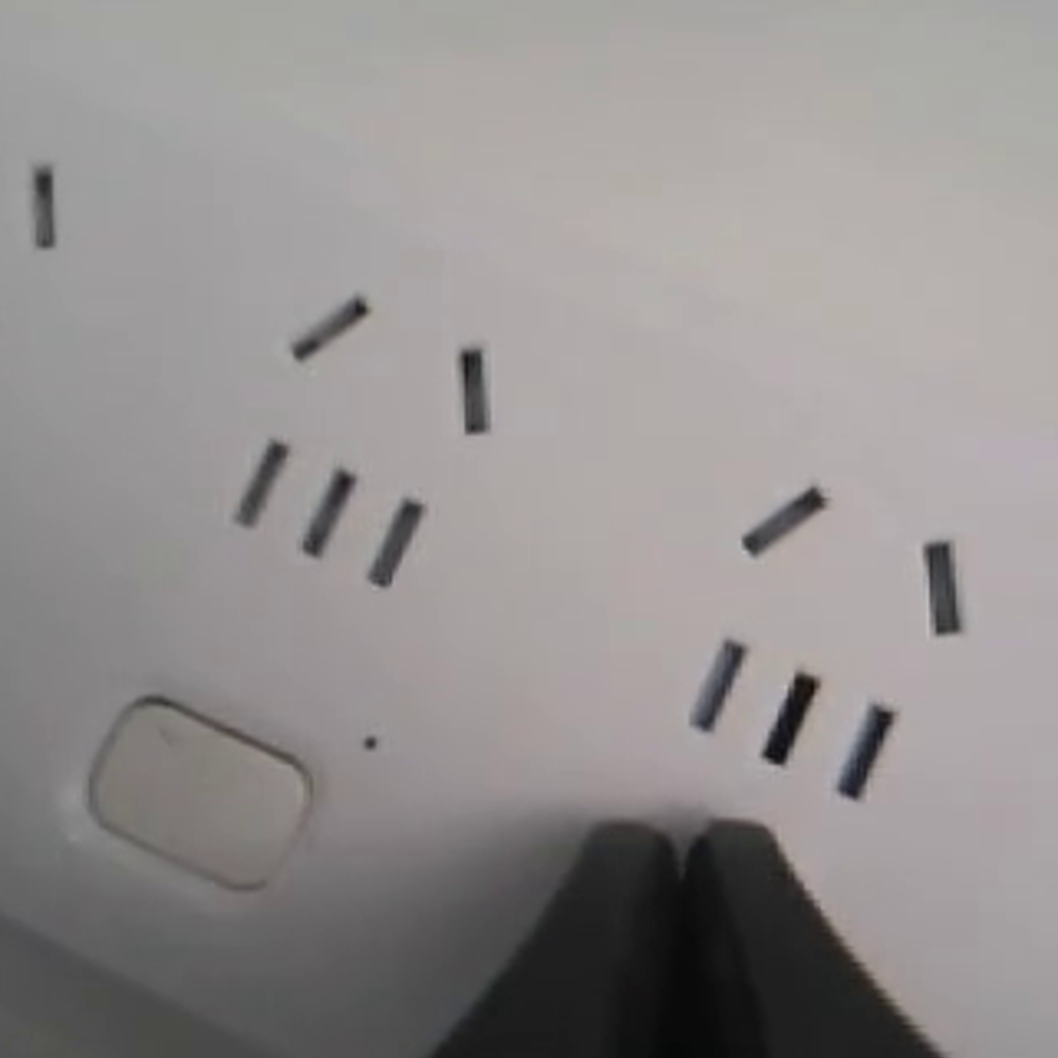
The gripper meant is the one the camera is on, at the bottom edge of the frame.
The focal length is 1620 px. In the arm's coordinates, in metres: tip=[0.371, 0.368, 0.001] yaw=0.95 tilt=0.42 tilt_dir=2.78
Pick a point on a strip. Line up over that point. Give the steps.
Strip: pixel (720, 687)
Going straight down, the gripper lands at: (684, 1021)
Error right in the picture ~ 0.002 m
Error up in the picture ~ 0.026 m
Picture right, in the arm's axes = (cos(yaw), sin(yaw)) = (cos(0.95), sin(0.95)) = (0.582, 0.813)
Picture up, in the arm's axes = (-sin(yaw), cos(yaw)) = (-0.813, 0.582)
Move = error right * picture right + error up * picture up = 0.002 * (0.582, 0.813) + 0.026 * (-0.813, 0.582) = (-0.020, 0.017) m
Target = tip + move = (0.371, 0.368) + (-0.020, 0.017) = (0.351, 0.385) m
Distance to move = sqrt((-0.020)**2 + 0.017**2) = 0.026 m
Lined up before the move (within 0.02 m)? 0.026 >= 0.02, so no
